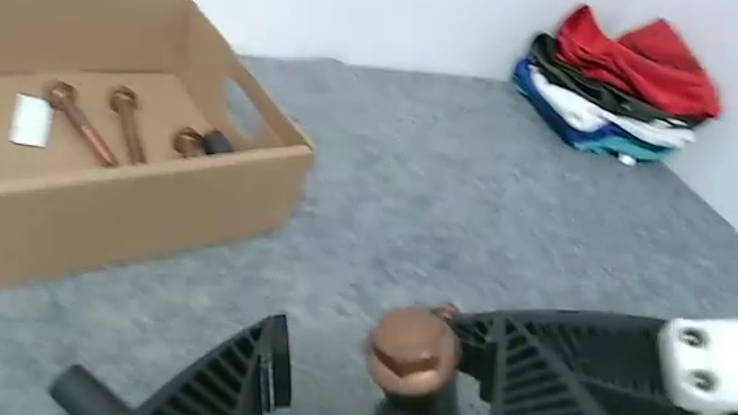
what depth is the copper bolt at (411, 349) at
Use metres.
0.125 metres
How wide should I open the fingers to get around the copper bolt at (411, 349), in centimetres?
2.1 centimetres
